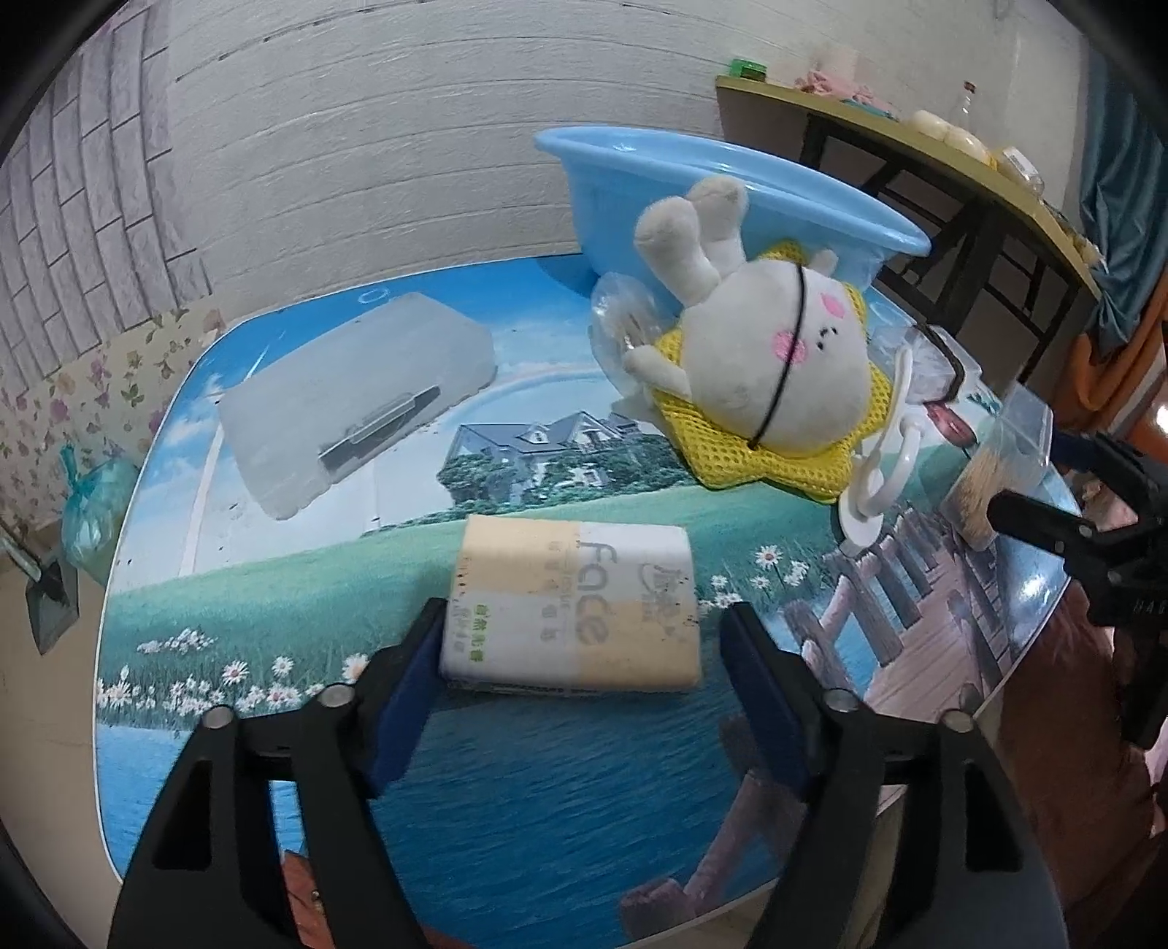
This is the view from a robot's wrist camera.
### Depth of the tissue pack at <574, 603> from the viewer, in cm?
about 10.6 centimetres

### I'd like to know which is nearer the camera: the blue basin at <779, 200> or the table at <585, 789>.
the table

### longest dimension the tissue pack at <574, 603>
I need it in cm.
about 6.2 centimetres

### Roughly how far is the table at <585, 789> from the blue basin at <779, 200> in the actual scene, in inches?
about 8.2 inches

